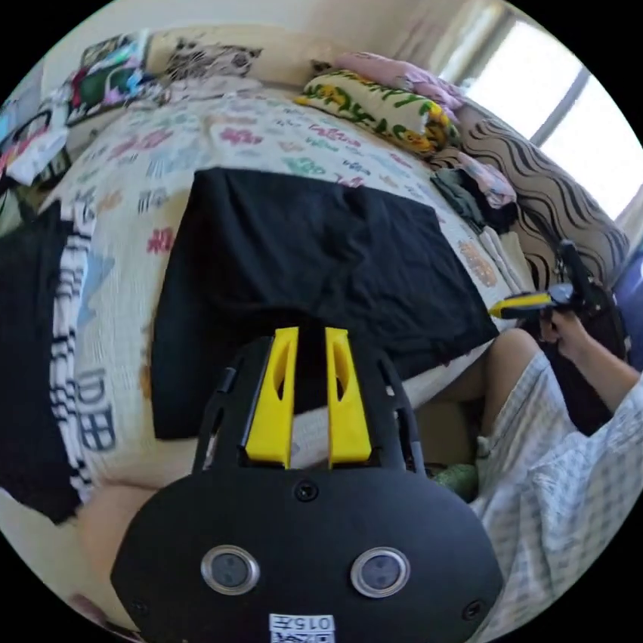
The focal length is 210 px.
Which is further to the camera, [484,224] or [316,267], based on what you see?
[484,224]

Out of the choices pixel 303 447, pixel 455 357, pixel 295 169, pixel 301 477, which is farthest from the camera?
pixel 295 169

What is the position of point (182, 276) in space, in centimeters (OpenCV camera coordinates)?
(-16.8, -5.5, 22.1)

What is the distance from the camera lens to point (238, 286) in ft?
0.768

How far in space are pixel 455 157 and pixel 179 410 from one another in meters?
1.544

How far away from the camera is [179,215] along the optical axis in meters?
0.267

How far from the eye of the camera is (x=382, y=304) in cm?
30.2

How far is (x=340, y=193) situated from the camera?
0.378 meters

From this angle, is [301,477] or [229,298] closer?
[301,477]

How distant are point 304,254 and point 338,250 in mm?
57

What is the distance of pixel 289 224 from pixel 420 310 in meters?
0.249

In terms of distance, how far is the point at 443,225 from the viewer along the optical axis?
559mm

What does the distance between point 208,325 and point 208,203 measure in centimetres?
17.6

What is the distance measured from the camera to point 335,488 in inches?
1.79

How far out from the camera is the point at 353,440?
0.210 feet

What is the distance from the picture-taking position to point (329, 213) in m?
0.345

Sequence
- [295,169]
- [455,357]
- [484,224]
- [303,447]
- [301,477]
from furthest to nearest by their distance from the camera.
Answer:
[484,224], [295,169], [455,357], [303,447], [301,477]

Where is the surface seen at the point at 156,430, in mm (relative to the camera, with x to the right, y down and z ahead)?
(-157, 103, 148)

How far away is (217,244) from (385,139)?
132.6 cm

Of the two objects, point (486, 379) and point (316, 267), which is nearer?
point (316, 267)

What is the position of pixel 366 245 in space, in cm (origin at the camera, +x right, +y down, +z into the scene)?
(7.7, -13.1, 34.7)

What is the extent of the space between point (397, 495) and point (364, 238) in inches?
14.49

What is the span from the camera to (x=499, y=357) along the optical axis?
1.261ft
